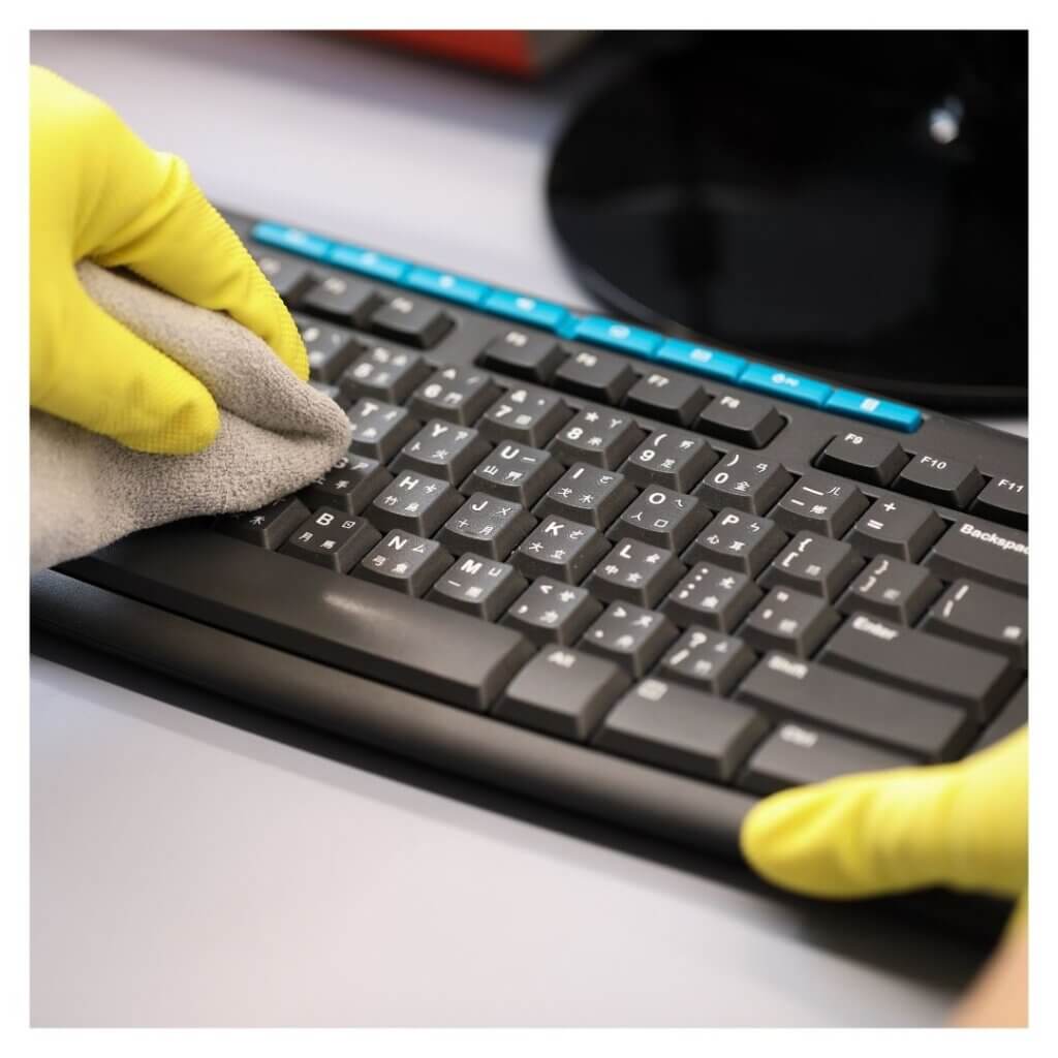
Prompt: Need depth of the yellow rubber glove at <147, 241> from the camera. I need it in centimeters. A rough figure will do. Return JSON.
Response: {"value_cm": 60}

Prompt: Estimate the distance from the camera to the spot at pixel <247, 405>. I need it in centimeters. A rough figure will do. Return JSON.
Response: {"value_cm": 62}

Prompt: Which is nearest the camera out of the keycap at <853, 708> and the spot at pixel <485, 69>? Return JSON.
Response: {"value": "keycap at <853, 708>"}

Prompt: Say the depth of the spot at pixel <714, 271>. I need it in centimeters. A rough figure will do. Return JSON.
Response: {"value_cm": 75}

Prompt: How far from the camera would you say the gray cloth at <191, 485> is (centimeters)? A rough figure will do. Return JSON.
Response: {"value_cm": 62}

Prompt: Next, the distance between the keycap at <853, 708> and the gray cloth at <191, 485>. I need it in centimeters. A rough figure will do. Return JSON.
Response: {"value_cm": 18}

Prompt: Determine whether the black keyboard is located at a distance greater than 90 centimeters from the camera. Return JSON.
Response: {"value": false}

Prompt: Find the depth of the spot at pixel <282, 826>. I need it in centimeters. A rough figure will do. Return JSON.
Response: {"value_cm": 58}

